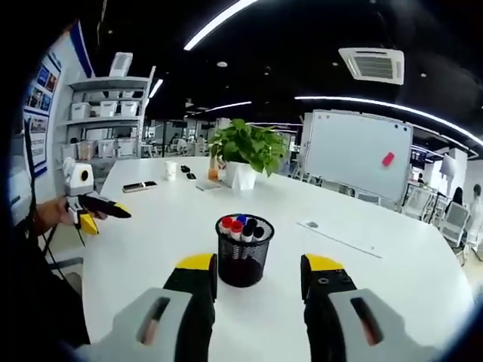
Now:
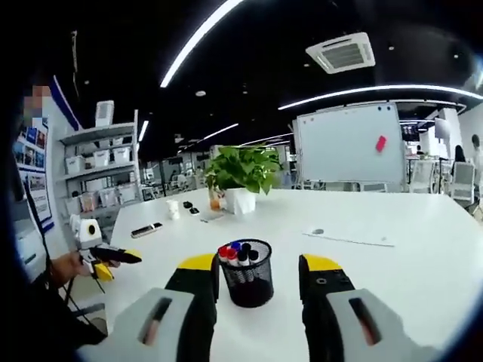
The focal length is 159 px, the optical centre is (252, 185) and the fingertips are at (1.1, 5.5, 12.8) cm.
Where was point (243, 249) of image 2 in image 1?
[248, 225]
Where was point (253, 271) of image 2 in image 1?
[251, 249]
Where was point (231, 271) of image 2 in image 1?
[229, 244]
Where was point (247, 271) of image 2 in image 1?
[246, 248]
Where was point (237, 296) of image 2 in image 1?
[225, 270]
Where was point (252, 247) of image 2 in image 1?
[258, 224]
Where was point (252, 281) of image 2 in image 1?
[245, 259]
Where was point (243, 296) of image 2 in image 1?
[232, 273]
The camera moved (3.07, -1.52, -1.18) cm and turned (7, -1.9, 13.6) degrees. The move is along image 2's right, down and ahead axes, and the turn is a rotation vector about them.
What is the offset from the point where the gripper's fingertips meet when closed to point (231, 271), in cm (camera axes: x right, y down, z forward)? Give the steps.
Same point in image 1: (229, 244)
Lens distortion: too large to triangulate
Estimated depth ≈ 20.4 cm
Right of the camera ≈ -3.1 cm
Down from the camera ≈ 12.4 cm
Offset = (right, down, depth) - fingertips = (-3.1, 12.4, 20.4) - (1.1, 5.5, 12.8) = (-4.2, 6.9, 7.6) cm
Would closing now pinch that exact spot? no
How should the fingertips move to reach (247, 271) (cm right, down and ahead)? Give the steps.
Same point in image 1: (246, 248)
Lens distortion: too large to triangulate
Estimated depth ≈ 20.1 cm
Right of the camera ≈ -0.8 cm
Down from the camera ≈ 12.2 cm
Offset = (right, down, depth) - fingertips = (-0.8, 12.2, 20.1) - (1.1, 5.5, 12.8) = (-1.9, 6.7, 7.3) cm
Would closing now pinch that exact spot? no
